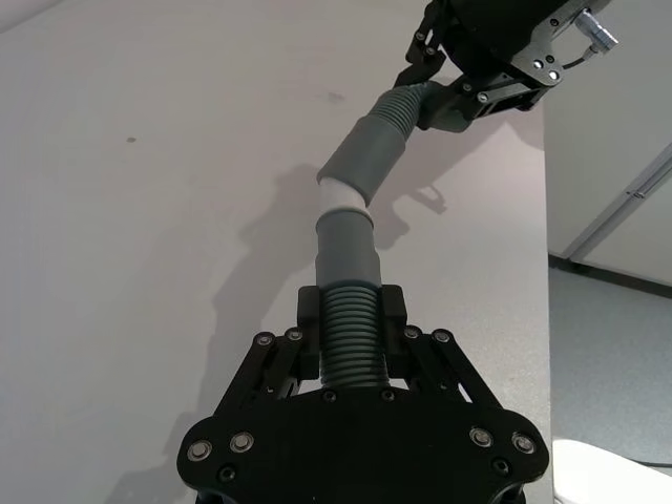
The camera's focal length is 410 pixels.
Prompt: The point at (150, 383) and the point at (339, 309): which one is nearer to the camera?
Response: It's the point at (339, 309).

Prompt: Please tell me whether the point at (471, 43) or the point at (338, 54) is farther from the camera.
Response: The point at (338, 54) lies farther out.

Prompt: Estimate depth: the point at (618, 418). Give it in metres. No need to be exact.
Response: About 1.08 m from the camera.

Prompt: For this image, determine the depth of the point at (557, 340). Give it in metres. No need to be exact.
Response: 1.20 m from the camera.

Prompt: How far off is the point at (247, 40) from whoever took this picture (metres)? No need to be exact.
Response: The point at (247, 40) sits about 0.47 m away.

